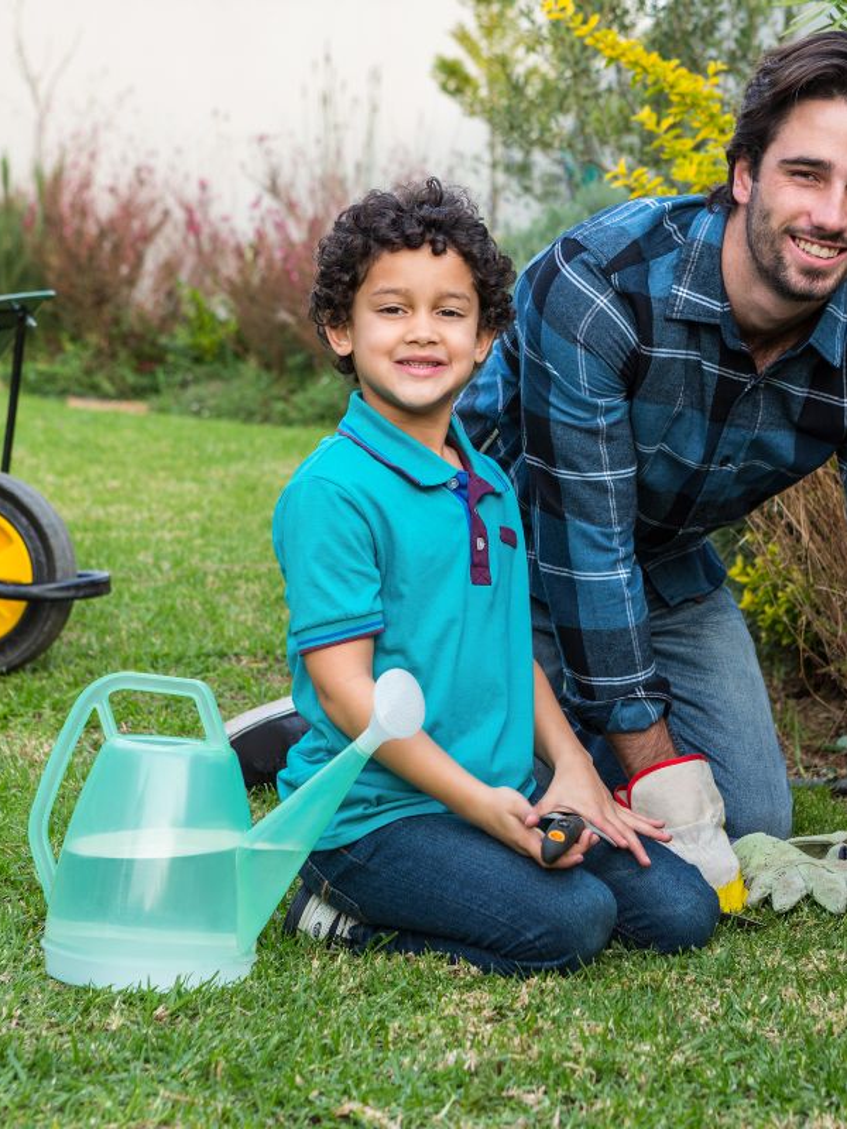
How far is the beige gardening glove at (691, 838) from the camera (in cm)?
252.0
